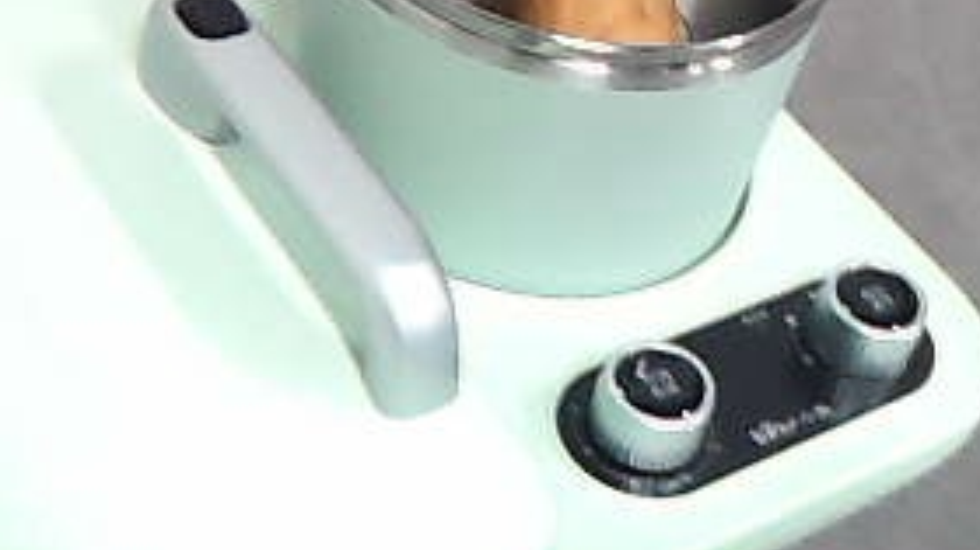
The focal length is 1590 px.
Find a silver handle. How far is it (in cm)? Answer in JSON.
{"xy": [215, 71], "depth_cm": 41.1}
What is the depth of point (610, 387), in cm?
43.6
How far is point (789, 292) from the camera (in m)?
0.497
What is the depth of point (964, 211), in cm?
62.8
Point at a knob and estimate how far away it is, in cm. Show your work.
Location: (652, 404)
Edges: (651, 345), (651, 471)
Span in pixels = 471 - 345 = 126 px
Real span ≈ 3.6 cm
Depth = focal length · real span / span in pixels = 1590 · 3.6 / 126 = 45.4 cm
